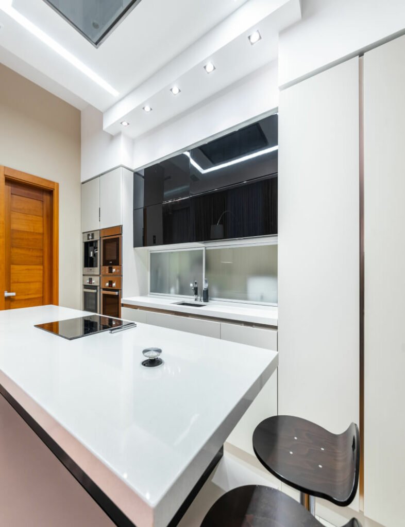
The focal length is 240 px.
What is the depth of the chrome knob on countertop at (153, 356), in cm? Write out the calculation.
Endpoints: (141, 362), (162, 362)
Actual size: about 8.2 cm
Size in the image = 162 - 141 = 21 px
Distance from the camera = focal length * actual size / size in the image = 240 * 8.2 / 21 = 93.7 cm
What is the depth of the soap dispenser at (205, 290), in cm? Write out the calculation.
Endpoints: (205, 278), (205, 302)
Actual size: about 26.8 cm
Size in the image = 302 - 278 = 24 px
Distance from the camera = focal length * actual size / size in the image = 240 * 26.8 / 24 = 268.0 cm
